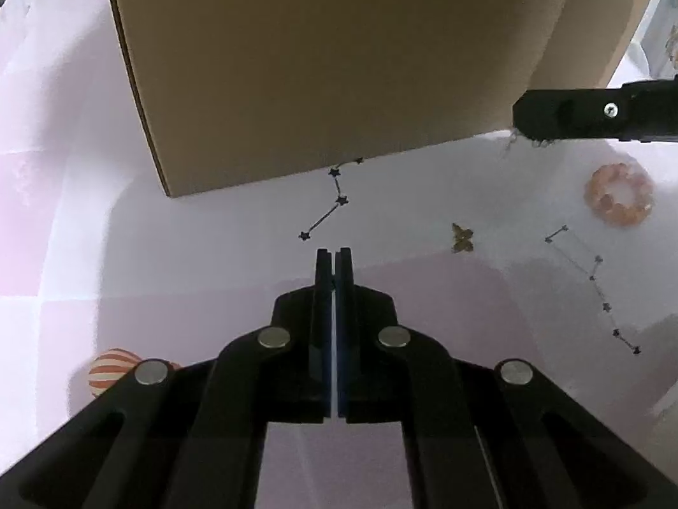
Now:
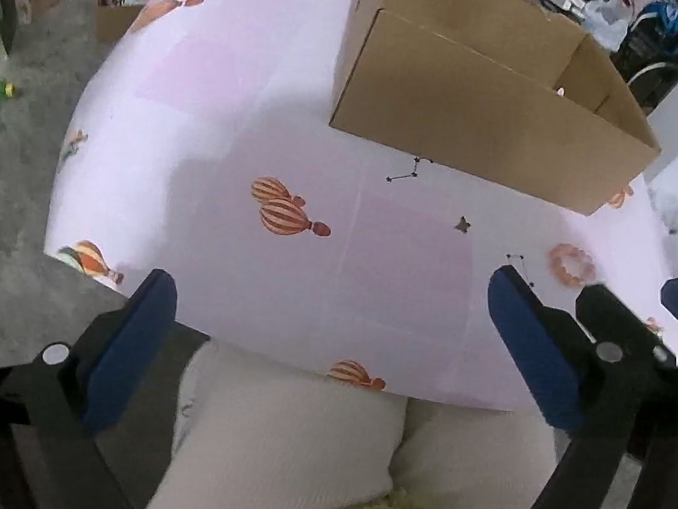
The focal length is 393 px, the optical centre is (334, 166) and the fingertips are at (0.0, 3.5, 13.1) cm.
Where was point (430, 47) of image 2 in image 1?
out of view
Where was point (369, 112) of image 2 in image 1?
[215, 135]
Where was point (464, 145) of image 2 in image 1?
[401, 100]
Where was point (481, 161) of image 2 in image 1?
[442, 112]
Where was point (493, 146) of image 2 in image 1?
[452, 73]
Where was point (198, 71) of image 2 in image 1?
out of view
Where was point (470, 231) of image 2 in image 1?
[477, 242]
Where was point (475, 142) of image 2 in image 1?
[417, 84]
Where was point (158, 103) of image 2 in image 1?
out of view
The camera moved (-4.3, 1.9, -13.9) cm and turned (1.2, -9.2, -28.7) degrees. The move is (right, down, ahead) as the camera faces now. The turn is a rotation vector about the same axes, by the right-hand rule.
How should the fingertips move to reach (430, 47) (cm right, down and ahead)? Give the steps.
Match in image 1: out of view, so can't triangulate
Depth by eye ≈ 24.4 cm
Right of the camera ≈ 6.3 cm
Down from the camera ≈ -7.8 cm
From the fingertips = (right, down, depth) - fingertips = (6.3, -7.8, 24.4) - (0.0, 3.5, 13.1) = (6.3, -11.3, 11.3) cm
If I closed now, would that point be between the fingertips? no
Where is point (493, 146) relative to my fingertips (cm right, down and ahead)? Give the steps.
Match in image 1: (452, 73)
Lens distortion: too large to triangulate
Depth by eye ≈ 30.1 cm
Right of the camera ≈ 13.0 cm
Down from the camera ≈ -1.6 cm
From the fingertips = (right, down, depth) - fingertips = (13.0, -1.6, 30.1) - (0.0, 3.5, 13.1) = (13.0, -5.1, 17.0) cm
If I closed now, would that point be between the fingertips? no
